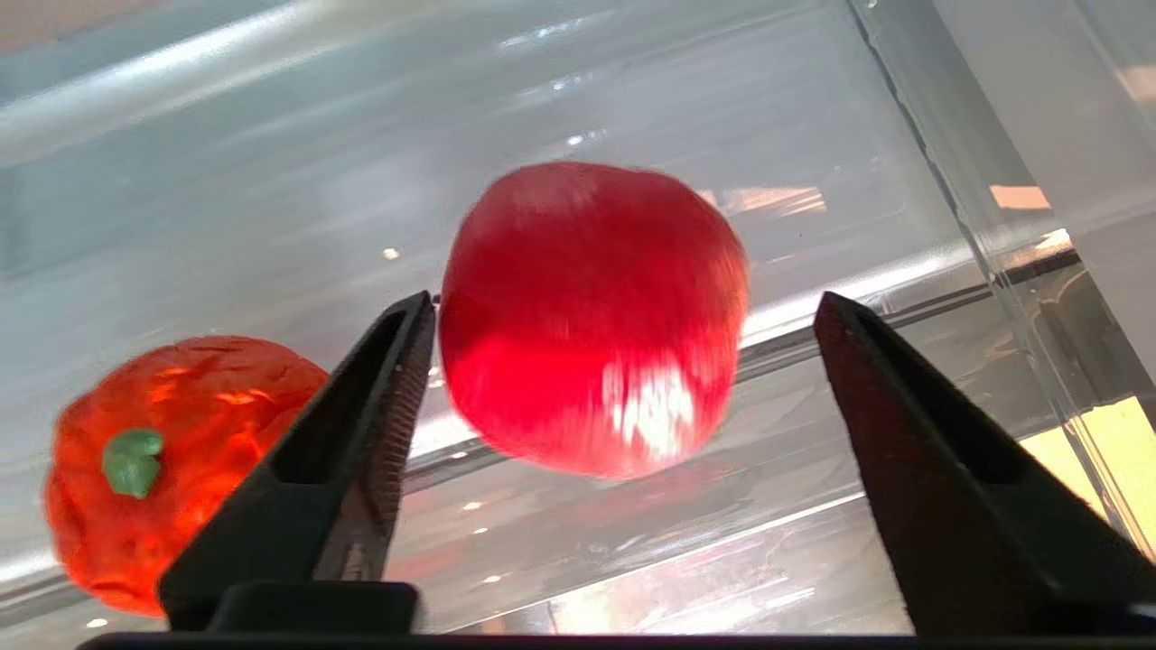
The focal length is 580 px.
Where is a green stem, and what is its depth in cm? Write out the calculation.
Pixel: (132, 460)
Edge pixels: (129, 496), (134, 429)
Size in pixels = √((134 − 129)² + (496 − 429)²) = 67 px
Physical size ≈ 1.6 cm
Depth = focal length × physical size / size in pixels = 580 × 1.6 / 67 = 13.9 cm
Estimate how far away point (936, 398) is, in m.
0.09
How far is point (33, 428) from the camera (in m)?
0.21
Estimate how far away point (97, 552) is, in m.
0.14
